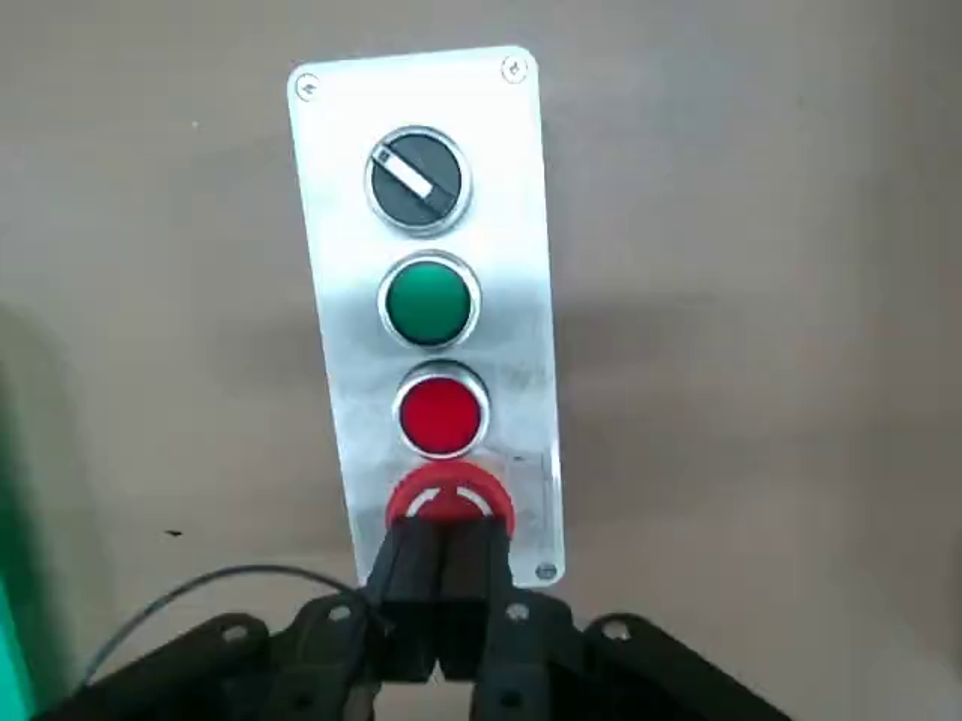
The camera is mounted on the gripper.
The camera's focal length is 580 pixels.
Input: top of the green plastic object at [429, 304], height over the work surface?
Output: About 7.7 centimeters
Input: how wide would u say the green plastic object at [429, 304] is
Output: About 2.3 centimeters
